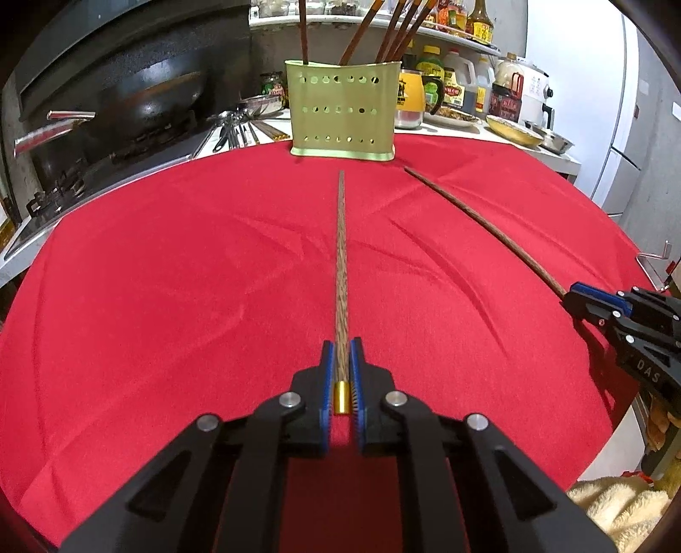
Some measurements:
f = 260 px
distance camera the spot at (541, 403)
Answer:
~10.5 cm.
What margin of depth does the spot at (409, 345) have over the spot at (318, 389)?
Answer:
~4.8 cm.
How far away does the spot at (373, 74) sit from the point where this was shot?
Answer:
~22.3 cm.
